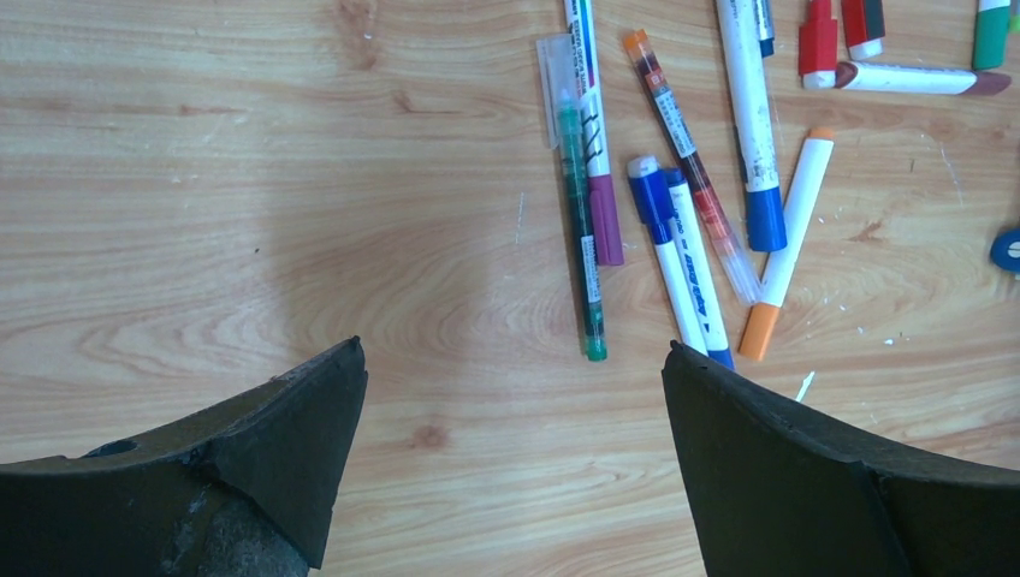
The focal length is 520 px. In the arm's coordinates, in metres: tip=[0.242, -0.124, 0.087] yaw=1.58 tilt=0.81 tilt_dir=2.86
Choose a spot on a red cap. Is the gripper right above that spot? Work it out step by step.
Red cap: at (816, 60)
Going straight down, the gripper lands at: (460, 311)
Offset right in the picture ~ 0.170 m
Offset up in the picture ~ 0.118 m
Picture right, in the arm's axes = (cos(yaw), sin(yaw)) = (cos(1.58), sin(1.58)) = (-0.009, 1.000)
Picture up, in the arm's axes = (-sin(yaw), cos(yaw)) = (-1.000, -0.009)
Move = offset right * picture right + offset up * picture up = 0.170 * (-0.009, 1.000) + 0.118 * (-1.000, -0.009) = (-0.120, 0.169) m
New position = tip + move = (0.242, -0.124) + (-0.120, 0.169) = (0.122, 0.045) m
Length of the move = sqrt((-0.120)**2 + 0.169**2) = 0.207 m
Lined up (within 0.02 m)? 0.207 >= 0.02, so no
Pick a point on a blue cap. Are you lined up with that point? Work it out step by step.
Blue cap: at (766, 227)
Going straight down, the gripper lands at: (460, 311)
Offset right in the picture ~ 0.148 m
Offset up in the picture ~ 0.038 m
Picture right, in the arm's axes = (cos(yaw), sin(yaw)) = (cos(1.58), sin(1.58)) = (-0.009, 1.000)
Picture up, in the arm's axes = (-sin(yaw), cos(yaw)) = (-1.000, -0.009)
Move = offset right * picture right + offset up * picture up = 0.148 * (-0.009, 1.000) + 0.038 * (-1.000, -0.009) = (-0.039, 0.148) m
New position = tip + move = (0.242, -0.124) + (-0.039, 0.148) = (0.203, 0.024) m
Length of the move = sqrt((-0.039)**2 + 0.148**2) = 0.153 m
Lined up (within 0.02 m)? 0.153 >= 0.02, so no
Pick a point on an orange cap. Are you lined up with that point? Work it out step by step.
Orange cap: at (763, 319)
Going straight down, the gripper lands at: (460, 311)
Offset right in the picture ~ 0.156 m
Offset up in the picture ~ -0.008 m
Picture right, in the arm's axes = (cos(yaw), sin(yaw)) = (cos(1.58), sin(1.58)) = (-0.009, 1.000)
Picture up, in the arm's axes = (-sin(yaw), cos(yaw)) = (-1.000, -0.009)
Move = offset right * picture right + offset up * picture up = 0.156 * (-0.009, 1.000) + (-0.008) * (-1.000, -0.009) = (0.007, 0.156) m
New position = tip + move = (0.242, -0.124) + (0.007, 0.156) = (0.249, 0.032) m
Length of the move = sqrt(0.007**2 + 0.156**2) = 0.156 m
Lined up (within 0.02 m)? 0.156 >= 0.02, so no
